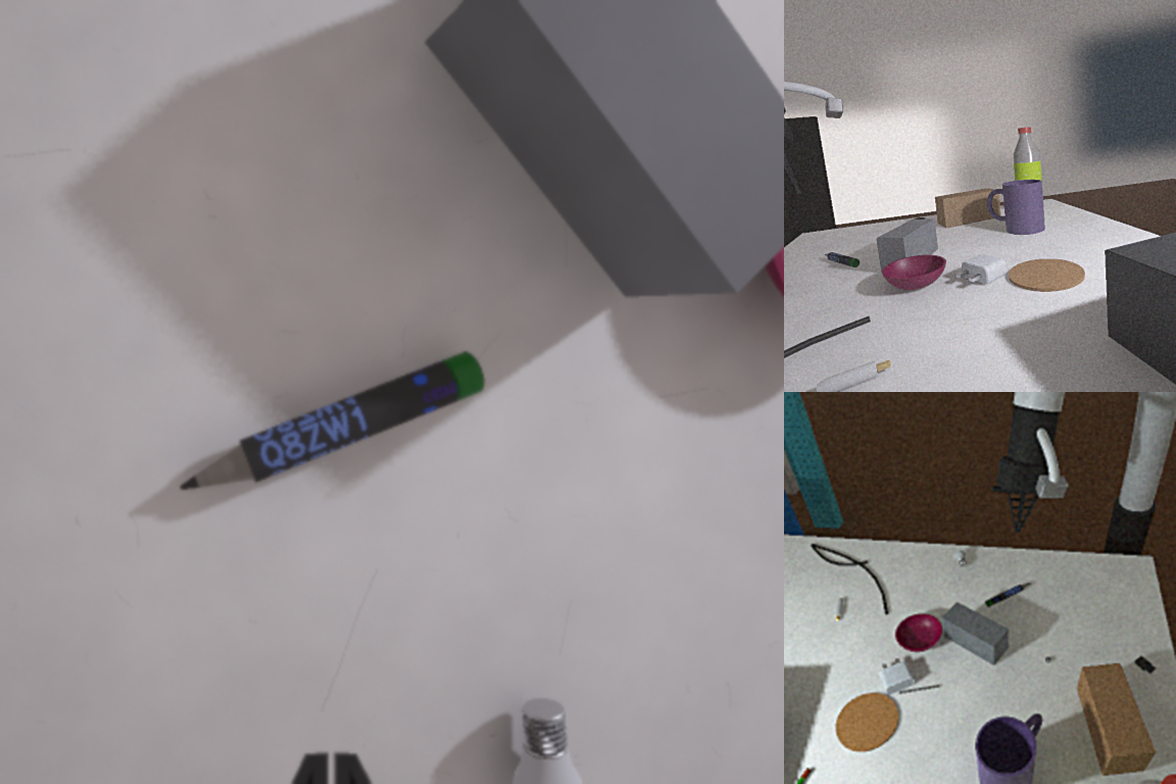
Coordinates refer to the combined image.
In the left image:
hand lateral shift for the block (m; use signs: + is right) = +0.080
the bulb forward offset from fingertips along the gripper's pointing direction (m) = 0.098
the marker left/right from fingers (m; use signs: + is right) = +0.004
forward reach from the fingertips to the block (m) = 0.109
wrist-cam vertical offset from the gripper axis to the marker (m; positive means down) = -0.014
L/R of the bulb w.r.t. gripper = right
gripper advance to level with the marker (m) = 0.114
